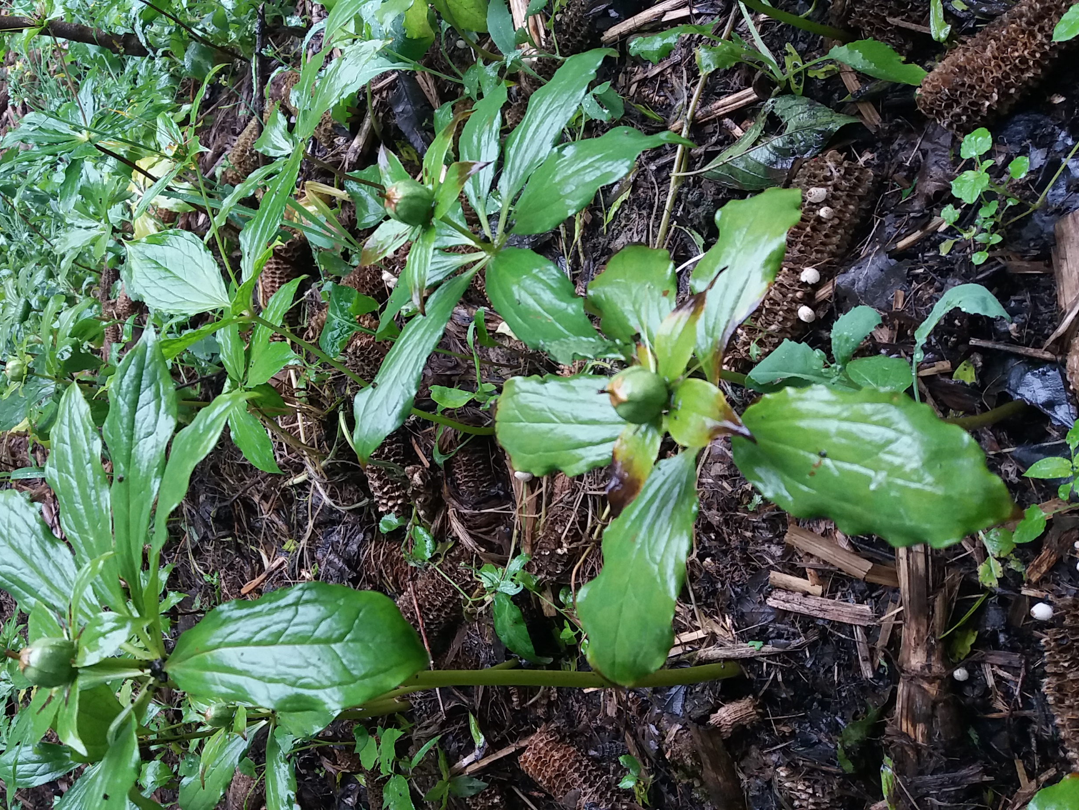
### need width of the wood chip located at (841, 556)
0.4 inches

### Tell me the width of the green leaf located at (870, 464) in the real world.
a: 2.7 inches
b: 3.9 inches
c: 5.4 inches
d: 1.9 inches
d

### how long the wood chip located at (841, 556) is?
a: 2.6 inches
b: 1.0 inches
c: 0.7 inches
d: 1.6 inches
a

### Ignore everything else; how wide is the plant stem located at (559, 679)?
0.3 inches

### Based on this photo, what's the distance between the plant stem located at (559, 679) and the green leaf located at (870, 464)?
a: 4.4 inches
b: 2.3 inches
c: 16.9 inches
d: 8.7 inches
d

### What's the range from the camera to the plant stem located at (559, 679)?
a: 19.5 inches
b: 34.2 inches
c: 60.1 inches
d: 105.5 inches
a

